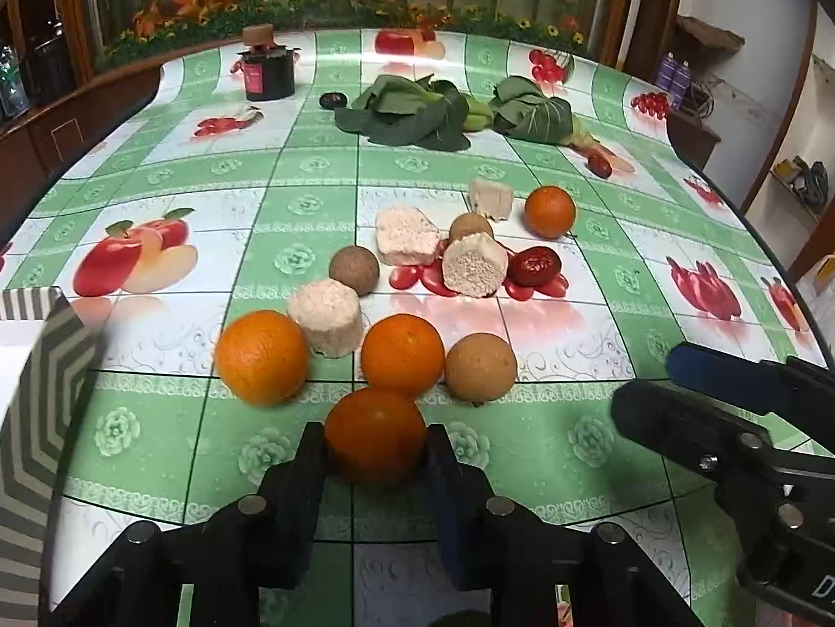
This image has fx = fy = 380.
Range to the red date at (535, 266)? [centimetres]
16.8 centimetres
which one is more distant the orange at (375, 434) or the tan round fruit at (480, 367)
the tan round fruit
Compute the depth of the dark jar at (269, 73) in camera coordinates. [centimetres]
31.4 centimetres
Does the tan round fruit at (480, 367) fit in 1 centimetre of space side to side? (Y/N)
N
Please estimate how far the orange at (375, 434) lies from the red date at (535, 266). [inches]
4.7 inches
